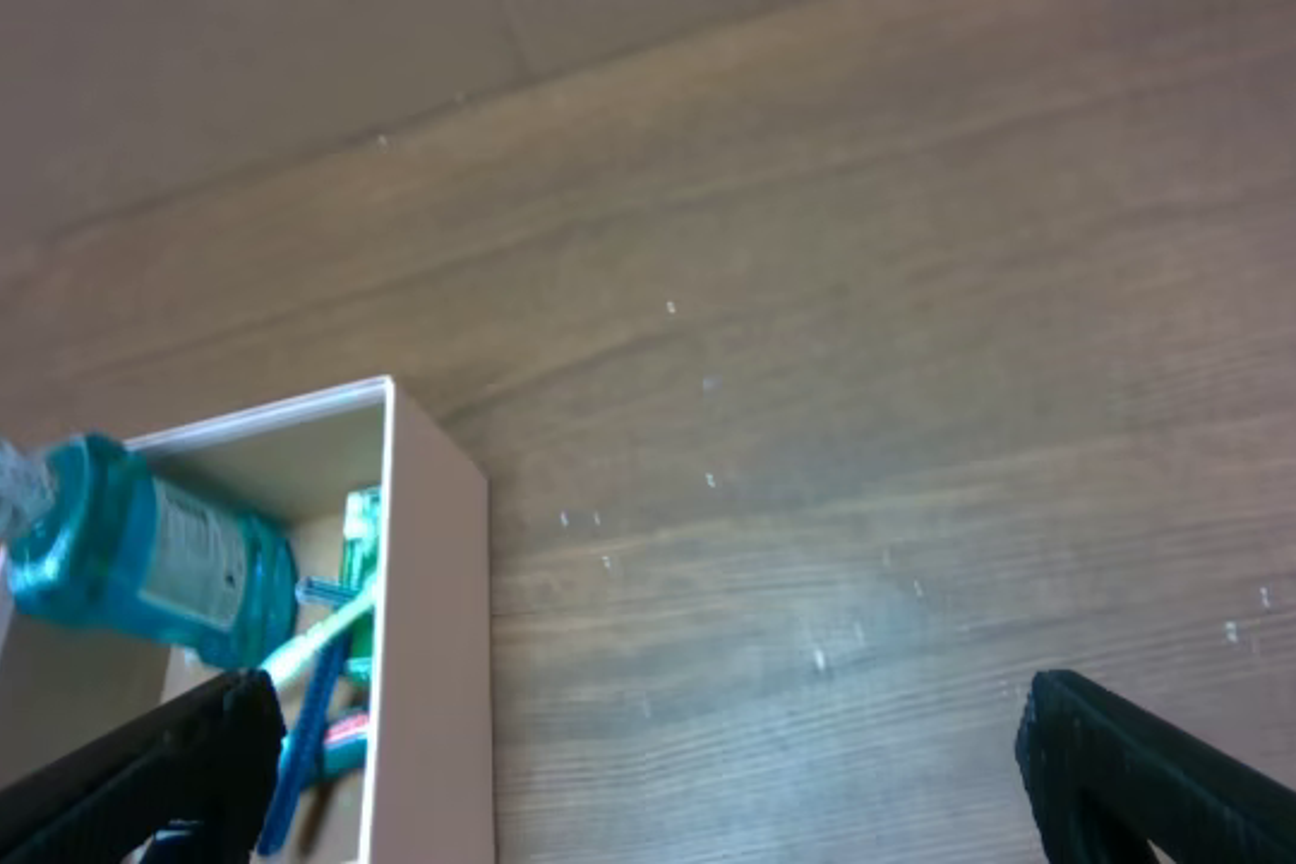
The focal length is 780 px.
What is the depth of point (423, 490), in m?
0.332
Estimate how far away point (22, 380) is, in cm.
55.9
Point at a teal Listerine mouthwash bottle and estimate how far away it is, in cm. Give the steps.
Location: (142, 562)
Endpoints: (76, 625), (124, 449)
Span in the image = sqrt((124 - 76)^2 + (625 - 449)^2) = 182 px
Real span: about 7.2 cm
Depth = focal length * real span / span in the image = 780 * 7.2 / 182 = 30.9 cm
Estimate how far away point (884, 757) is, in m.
0.306
